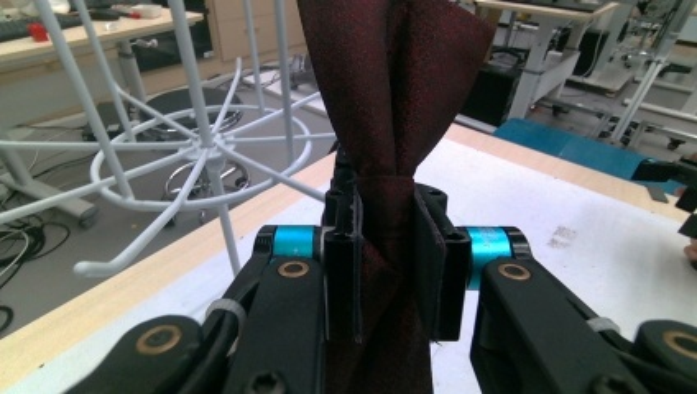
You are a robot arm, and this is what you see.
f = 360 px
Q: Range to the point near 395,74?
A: Roughly 99 millimetres
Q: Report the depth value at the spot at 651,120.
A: Roughly 2192 millimetres
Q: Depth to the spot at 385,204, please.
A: Roughly 98 millimetres
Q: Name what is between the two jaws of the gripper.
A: Dark red fabric
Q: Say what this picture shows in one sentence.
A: A black robotic gripper with bright blue parts is pinching a piece of dark red fabric above a table with a white surface.
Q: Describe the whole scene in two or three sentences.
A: In the foreground, a black gripper with blue accents holds gathered dark red fabric over a white-topped table with a wooden edge. To the left stands a white rack with rods spreading out from its center and a circular ring. Behind it is a cluttered workspace with desks, cables on the floor and various equipment.
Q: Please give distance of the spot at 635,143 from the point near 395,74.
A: Roughly 2389 millimetres
